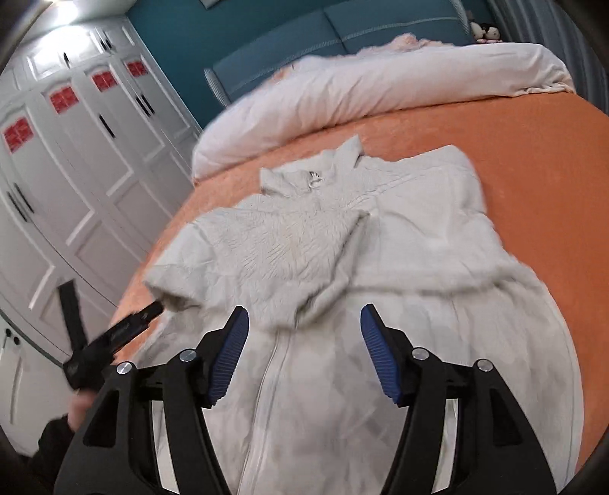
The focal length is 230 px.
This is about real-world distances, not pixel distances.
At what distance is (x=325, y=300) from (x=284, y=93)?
714mm

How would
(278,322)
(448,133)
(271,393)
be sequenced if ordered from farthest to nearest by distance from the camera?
(448,133) > (278,322) > (271,393)

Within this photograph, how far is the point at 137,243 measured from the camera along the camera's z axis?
117.0 centimetres

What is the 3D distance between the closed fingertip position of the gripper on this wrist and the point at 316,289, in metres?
0.07

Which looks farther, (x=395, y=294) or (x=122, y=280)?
(x=122, y=280)

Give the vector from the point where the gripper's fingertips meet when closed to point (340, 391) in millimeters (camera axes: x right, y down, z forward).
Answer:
(23, 58, 4)

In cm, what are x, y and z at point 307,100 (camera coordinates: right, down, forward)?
(1.1, -45.1, 61.7)

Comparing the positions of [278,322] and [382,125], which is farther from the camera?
[382,125]

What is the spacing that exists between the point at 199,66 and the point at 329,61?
1.18 meters

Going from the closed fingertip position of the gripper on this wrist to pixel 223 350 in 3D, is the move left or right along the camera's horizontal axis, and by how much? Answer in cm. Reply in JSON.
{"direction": "left", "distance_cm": 3.1}

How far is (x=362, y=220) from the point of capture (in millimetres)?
239

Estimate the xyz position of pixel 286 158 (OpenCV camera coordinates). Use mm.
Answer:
(-51, -263, 655)

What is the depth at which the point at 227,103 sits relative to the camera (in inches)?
56.13

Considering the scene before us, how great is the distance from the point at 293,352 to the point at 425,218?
18.0 centimetres

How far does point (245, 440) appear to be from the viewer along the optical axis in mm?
132

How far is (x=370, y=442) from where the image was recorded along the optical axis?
99 millimetres

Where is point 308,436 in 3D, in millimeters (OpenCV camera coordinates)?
(3, 124, 117)

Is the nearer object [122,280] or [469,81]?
[469,81]

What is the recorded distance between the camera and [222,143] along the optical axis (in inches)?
31.41

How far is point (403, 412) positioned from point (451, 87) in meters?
0.72

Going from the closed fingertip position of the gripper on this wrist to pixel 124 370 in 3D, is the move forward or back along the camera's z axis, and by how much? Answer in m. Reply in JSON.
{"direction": "back", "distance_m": 0.074}

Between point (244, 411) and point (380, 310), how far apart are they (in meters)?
0.14

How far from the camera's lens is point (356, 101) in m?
0.57

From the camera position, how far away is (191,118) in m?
1.73

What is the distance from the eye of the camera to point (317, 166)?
0.41 meters

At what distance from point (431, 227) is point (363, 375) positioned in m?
0.15

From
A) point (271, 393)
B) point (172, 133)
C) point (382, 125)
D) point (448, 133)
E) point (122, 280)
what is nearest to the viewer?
point (271, 393)
